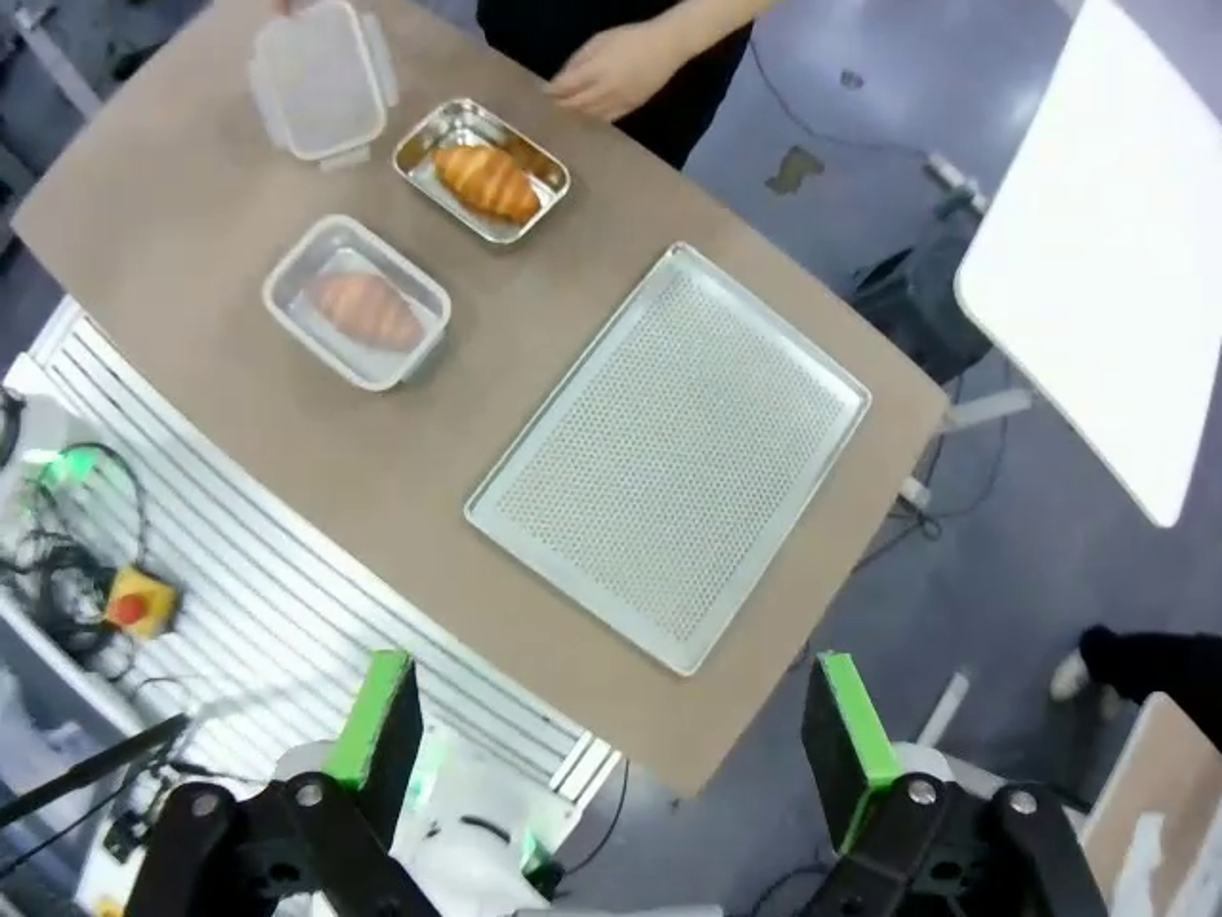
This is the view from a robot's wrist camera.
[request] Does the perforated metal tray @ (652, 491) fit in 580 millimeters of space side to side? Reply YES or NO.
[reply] YES
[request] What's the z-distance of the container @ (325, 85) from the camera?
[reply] 665 millimeters.
